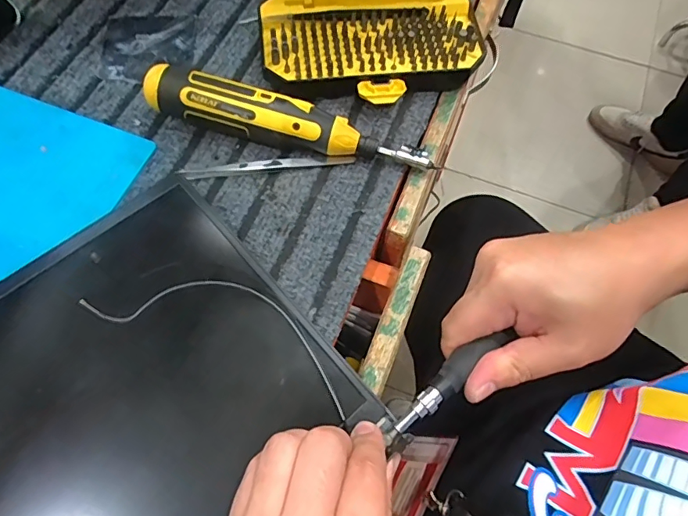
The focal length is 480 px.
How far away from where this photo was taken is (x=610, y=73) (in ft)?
4.971

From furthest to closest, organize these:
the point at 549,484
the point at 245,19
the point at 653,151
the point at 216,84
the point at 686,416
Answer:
1. the point at 653,151
2. the point at 245,19
3. the point at 216,84
4. the point at 549,484
5. the point at 686,416

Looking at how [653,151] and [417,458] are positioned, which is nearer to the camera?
[417,458]

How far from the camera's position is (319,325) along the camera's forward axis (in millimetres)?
319

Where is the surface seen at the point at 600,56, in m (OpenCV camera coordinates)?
(0.827, -0.648, 1.539)

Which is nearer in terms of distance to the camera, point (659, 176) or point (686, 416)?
point (686, 416)

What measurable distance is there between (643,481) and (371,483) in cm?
13.3

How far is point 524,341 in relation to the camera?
0.286 meters

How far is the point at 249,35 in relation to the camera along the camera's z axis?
0.429m

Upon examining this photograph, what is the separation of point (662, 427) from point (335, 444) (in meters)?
0.171

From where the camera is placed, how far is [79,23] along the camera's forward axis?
0.429 metres

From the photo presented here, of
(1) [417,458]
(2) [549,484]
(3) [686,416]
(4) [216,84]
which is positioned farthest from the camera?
(1) [417,458]

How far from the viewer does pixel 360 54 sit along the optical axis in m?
0.398

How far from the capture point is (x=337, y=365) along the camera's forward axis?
0.990 ft

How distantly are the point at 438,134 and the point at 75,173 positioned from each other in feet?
0.936

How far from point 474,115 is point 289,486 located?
149.0 cm

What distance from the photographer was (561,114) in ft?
4.665

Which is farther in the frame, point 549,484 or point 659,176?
point 659,176

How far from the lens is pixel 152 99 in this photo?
35.8cm

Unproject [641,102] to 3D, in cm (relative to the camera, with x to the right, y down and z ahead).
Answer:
(91.9, -47.9, 147.7)

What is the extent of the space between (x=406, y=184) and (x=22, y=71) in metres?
0.335

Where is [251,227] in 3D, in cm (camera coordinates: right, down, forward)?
(-6.8, -2.3, 34.9)

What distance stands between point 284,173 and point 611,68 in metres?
1.557
